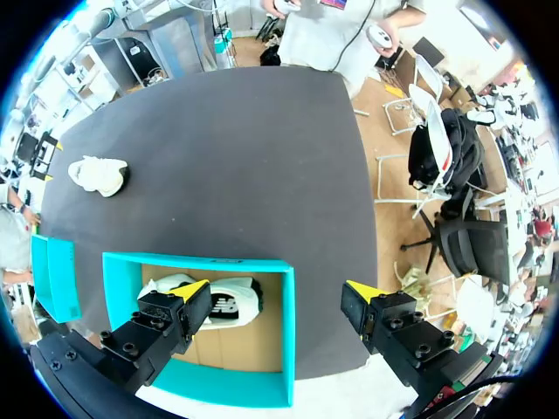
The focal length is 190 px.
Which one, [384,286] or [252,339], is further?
[384,286]

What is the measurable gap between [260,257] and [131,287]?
0.330 metres

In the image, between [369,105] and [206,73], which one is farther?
[369,105]

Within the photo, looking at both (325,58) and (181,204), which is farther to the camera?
(325,58)

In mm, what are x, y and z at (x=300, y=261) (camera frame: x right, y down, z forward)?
(50, 104, 394)

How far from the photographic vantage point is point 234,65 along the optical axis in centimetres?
122.3

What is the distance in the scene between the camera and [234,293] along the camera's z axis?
287 mm

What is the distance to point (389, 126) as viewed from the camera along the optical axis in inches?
55.45

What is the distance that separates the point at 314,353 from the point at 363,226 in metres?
0.340

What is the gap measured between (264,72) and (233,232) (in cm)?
54.0

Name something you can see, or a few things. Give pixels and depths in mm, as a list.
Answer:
- teal shoebox (202, 263): 260 mm

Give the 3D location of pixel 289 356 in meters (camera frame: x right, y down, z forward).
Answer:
(0.018, 0.229, 0.231)

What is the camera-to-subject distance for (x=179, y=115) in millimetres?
454

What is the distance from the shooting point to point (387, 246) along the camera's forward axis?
46.19 inches

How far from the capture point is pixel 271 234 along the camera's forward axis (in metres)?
0.402

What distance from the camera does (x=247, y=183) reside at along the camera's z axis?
0.421 m

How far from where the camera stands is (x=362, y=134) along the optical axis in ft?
4.455

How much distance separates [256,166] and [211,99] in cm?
29.1
